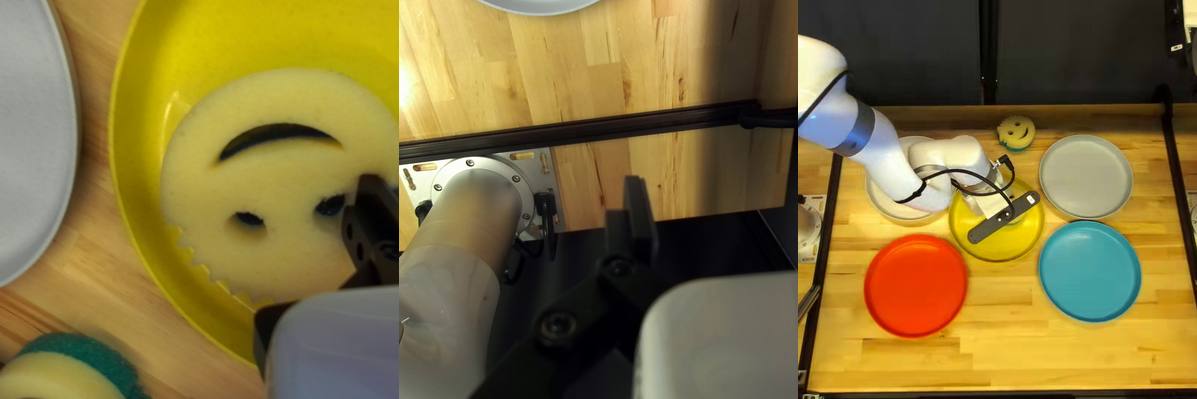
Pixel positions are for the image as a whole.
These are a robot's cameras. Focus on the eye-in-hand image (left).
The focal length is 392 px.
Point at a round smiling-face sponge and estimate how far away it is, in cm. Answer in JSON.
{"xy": [284, 178], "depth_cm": 15.2}
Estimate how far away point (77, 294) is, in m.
0.252
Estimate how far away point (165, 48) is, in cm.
17.6
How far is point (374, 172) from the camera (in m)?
0.146
